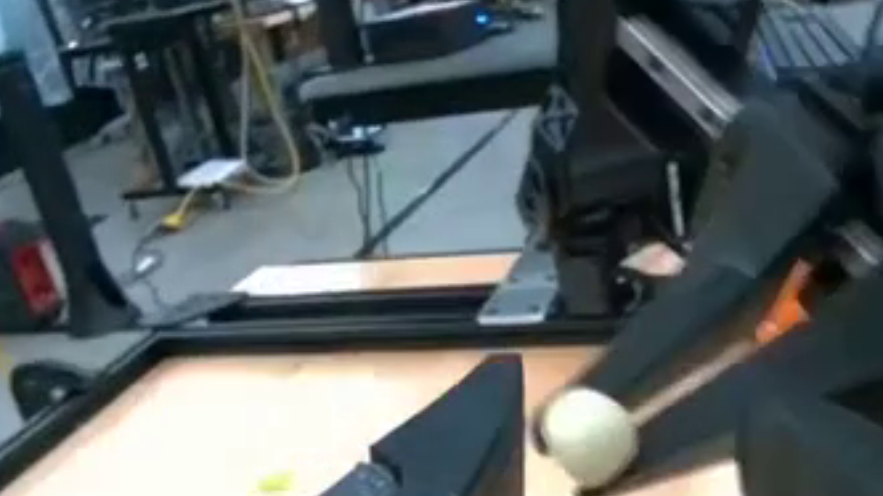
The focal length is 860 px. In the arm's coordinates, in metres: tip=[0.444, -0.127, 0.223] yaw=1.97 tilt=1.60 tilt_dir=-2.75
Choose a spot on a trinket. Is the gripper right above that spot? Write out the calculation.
Trinket: pixel (584, 436)
Where the gripper would land: below the picture
Error right in the picture ~ -0.007 m
Error up in the picture ~ 0.039 m
Picture right, in the arm's axes = (cos(yaw), sin(yaw)) = (cos(1.97), sin(1.97)) = (-0.389, 0.921)
Picture up, in the arm's axes = (-sin(yaw), cos(yaw)) = (-0.921, -0.389)
Move = error right * picture right + error up * picture up = -0.007 * (-0.389, 0.921) + 0.039 * (-0.921, -0.389) = (-0.033, -0.022) m
Target = tip + move = (0.444, -0.127) + (-0.033, -0.022) = (0.411, -0.149) m
Length of the move = sqrt((-0.033)**2 + (-0.022)**2) = 0.040 m
Lined up (within 0.02 m)? 0.040 >= 0.02, so no
